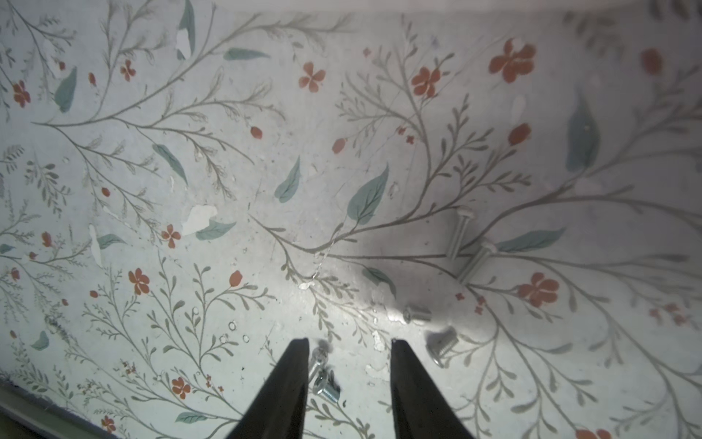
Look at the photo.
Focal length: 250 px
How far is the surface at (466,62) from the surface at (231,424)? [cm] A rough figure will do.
roughly 25 cm

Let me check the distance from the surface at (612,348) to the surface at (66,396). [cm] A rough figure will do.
roughly 39 cm

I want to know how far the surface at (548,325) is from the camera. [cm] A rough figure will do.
roughly 12 cm

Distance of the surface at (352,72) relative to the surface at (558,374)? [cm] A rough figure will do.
roughly 17 cm

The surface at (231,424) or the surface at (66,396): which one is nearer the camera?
the surface at (231,424)

